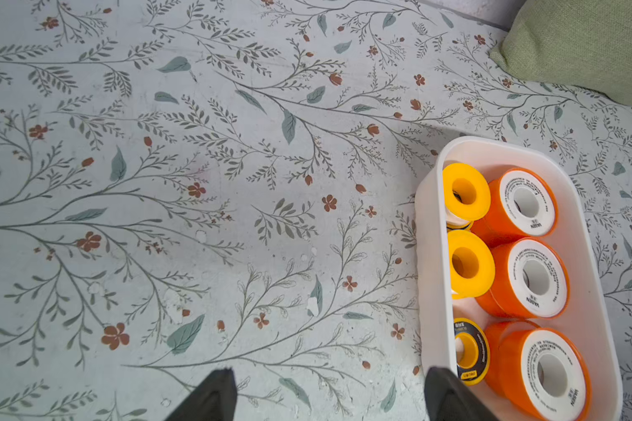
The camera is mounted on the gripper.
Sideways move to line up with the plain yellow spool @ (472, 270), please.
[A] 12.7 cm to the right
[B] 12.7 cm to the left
[A]
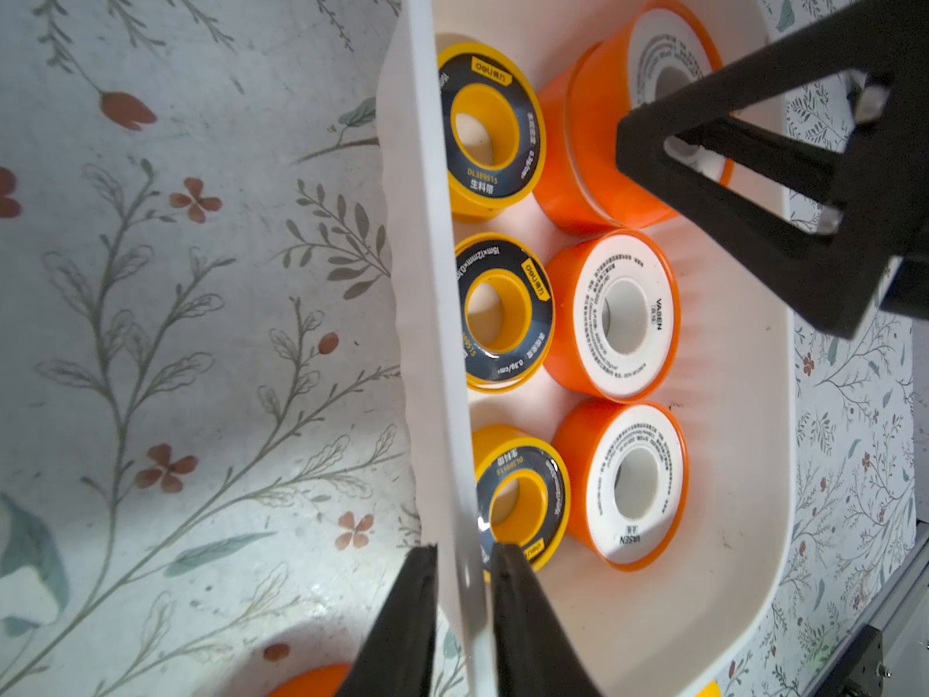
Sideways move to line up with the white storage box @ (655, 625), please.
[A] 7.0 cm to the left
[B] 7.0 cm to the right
[B]
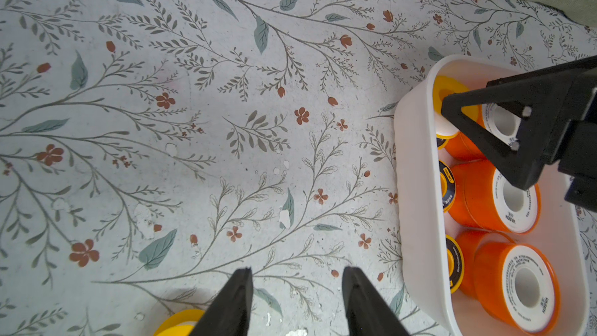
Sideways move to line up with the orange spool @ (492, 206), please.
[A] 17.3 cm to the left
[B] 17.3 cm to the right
[B]
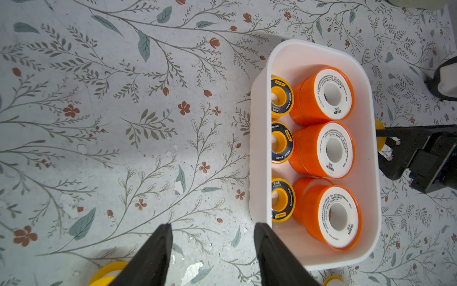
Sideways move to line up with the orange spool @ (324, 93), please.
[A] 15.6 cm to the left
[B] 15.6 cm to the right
[B]
